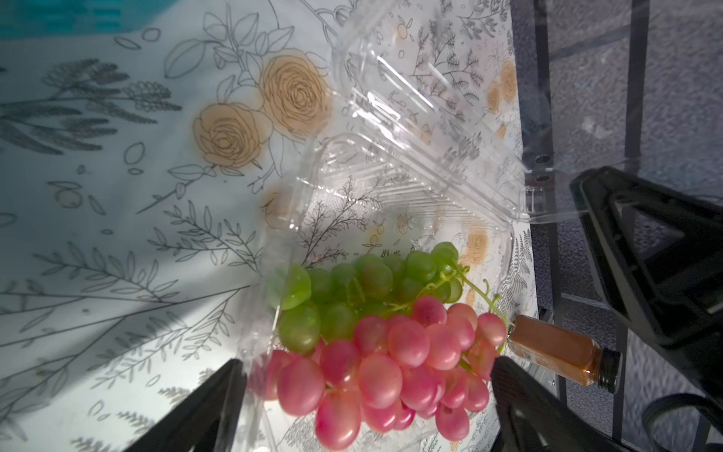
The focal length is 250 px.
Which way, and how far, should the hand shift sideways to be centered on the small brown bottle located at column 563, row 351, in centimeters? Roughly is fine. right: 23
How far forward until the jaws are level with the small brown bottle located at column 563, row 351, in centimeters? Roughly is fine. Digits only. 14
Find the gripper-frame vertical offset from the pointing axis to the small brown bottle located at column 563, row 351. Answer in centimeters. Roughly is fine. down: 17
